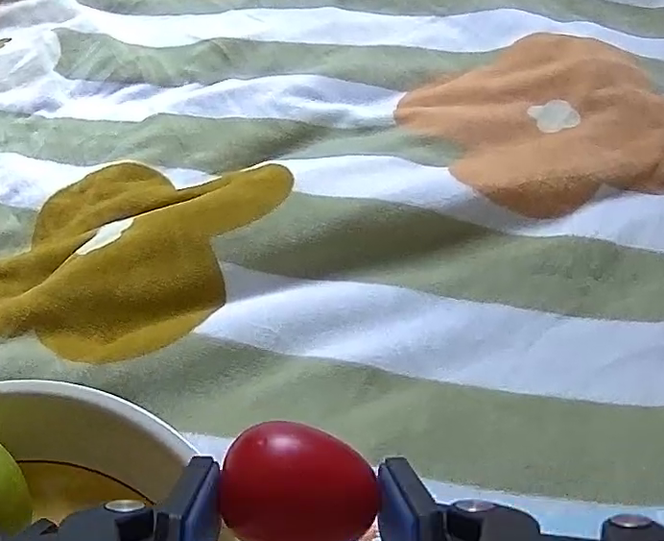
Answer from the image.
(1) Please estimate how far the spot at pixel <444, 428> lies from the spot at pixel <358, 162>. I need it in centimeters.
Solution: 24.6 cm
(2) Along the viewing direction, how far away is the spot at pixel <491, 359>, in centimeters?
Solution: 47.4 cm
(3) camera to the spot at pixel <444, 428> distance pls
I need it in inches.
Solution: 17.5 in
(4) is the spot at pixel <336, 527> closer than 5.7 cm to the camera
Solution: no
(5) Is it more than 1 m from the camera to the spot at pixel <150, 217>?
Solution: no
